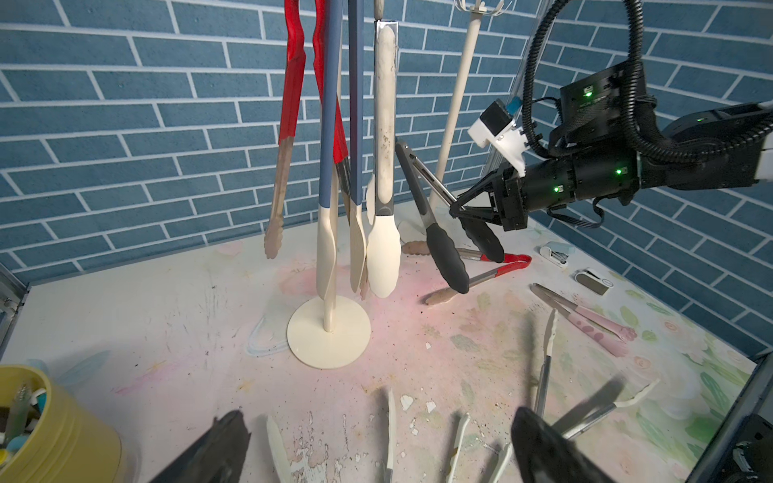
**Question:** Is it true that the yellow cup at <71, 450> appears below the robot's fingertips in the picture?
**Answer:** yes

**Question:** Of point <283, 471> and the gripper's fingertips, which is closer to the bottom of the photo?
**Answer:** point <283, 471>

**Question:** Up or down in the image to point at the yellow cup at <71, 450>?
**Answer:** down

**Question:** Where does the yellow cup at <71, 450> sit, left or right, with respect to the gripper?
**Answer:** left

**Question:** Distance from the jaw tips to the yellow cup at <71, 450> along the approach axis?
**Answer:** around 2.8 in

